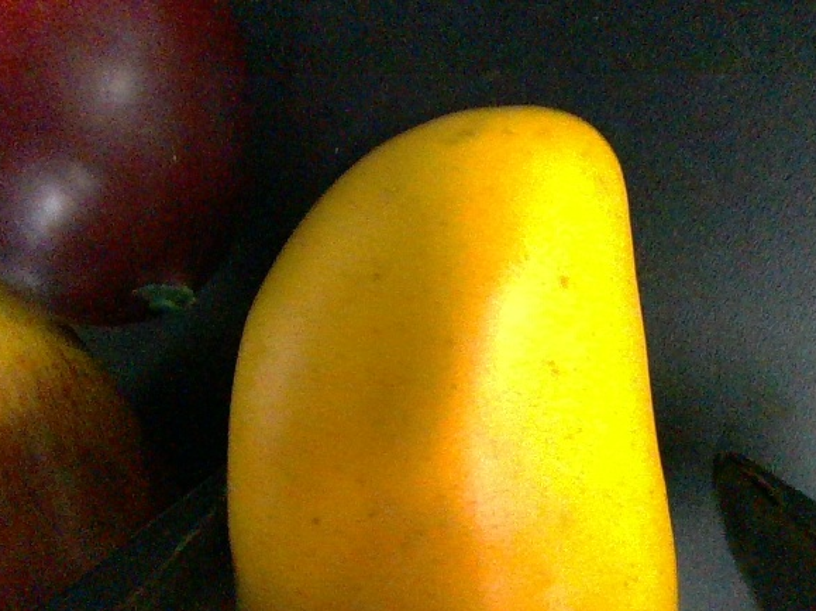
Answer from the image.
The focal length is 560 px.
Q1. Which horizontal and vertical shift centers the end effector on the red apple at (110,142)? I need it in cm.
A1. Left by 5.0 centimeters, up by 5.7 centimeters

Q2. left/right + up/down from the tool axis to the mango at (447,408)
I need it in cm.
A2. Left by 0.8 centimeters, up by 3.3 centimeters

